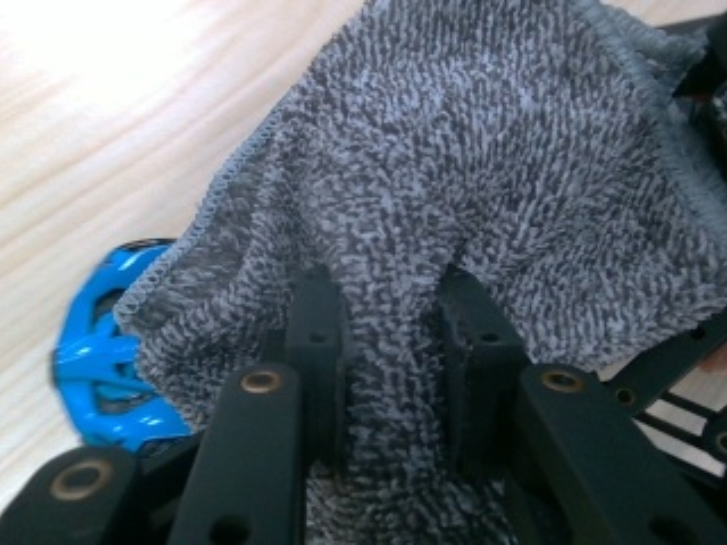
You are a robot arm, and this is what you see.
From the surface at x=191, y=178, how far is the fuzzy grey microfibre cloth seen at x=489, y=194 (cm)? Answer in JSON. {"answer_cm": 13.1}
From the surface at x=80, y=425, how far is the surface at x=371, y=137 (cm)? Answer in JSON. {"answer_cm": 11.6}
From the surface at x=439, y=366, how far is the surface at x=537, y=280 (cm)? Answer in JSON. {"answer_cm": 2.8}
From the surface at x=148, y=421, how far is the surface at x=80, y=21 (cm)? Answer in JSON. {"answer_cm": 17.8}
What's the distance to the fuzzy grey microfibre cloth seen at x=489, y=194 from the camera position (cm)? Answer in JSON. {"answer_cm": 9.5}
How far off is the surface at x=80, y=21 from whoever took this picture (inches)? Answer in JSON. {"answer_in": 8.1}
